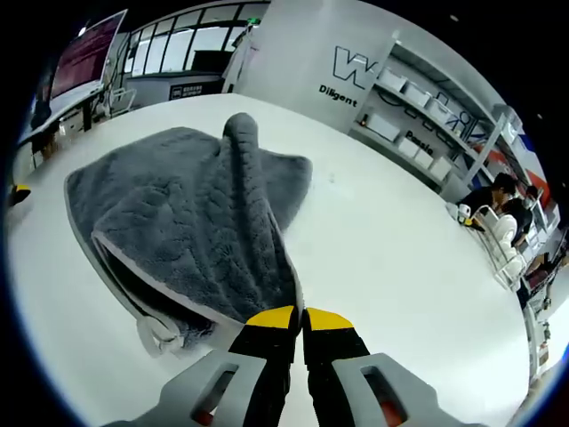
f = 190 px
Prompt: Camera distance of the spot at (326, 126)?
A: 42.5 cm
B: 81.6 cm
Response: B

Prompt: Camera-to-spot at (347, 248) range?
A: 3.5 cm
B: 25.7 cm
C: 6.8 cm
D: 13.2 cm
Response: B

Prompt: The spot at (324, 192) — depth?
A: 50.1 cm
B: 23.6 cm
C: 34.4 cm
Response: C

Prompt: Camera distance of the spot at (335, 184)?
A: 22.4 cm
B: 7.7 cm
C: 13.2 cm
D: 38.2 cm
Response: D

